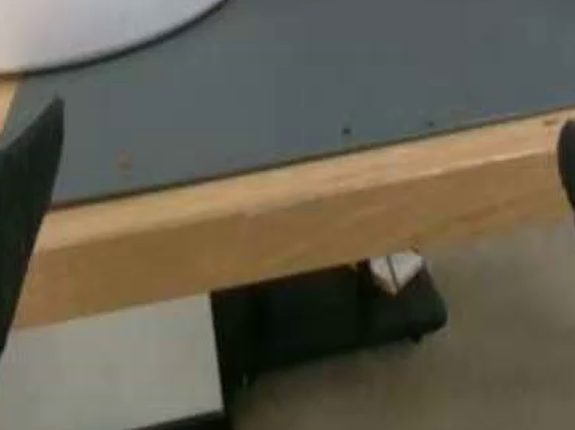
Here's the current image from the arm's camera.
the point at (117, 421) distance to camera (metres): 1.160
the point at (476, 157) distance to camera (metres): 0.221
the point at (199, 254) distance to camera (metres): 0.217
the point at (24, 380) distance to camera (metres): 1.112
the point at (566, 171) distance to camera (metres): 0.126
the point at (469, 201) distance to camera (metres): 0.225
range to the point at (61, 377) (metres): 1.119
